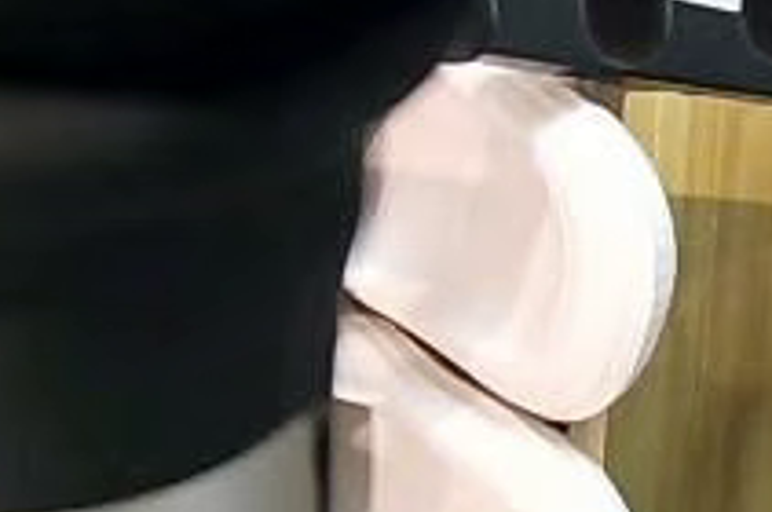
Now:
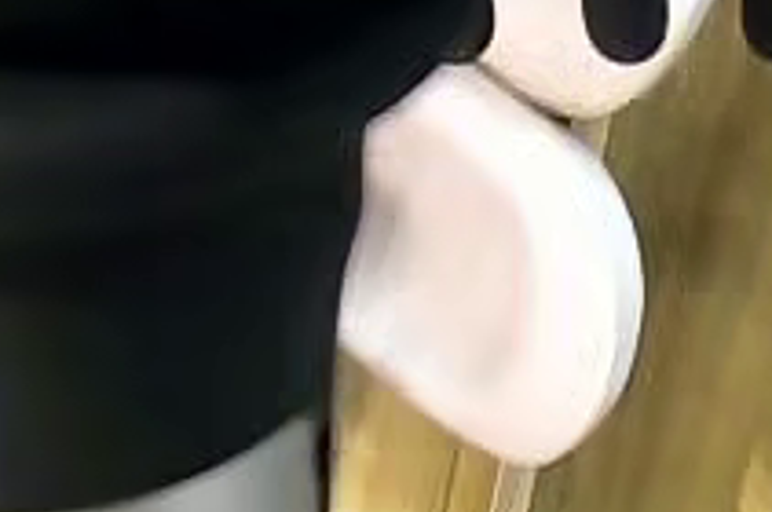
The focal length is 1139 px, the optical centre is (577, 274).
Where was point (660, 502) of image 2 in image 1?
out of view
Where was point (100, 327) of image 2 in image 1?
on the gripper
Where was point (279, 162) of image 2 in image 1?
on the gripper
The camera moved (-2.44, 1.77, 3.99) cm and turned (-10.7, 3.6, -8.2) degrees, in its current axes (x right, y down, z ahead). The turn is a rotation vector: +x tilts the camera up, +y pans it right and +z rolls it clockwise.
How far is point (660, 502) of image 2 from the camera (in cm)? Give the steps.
Match in image 1: out of view, so can't triangulate
Depth ≈ 49.1 cm
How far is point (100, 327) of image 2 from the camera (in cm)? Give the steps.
Match in image 1: it moves with the camera, so can't triangulate
Depth ≈ 5.3 cm
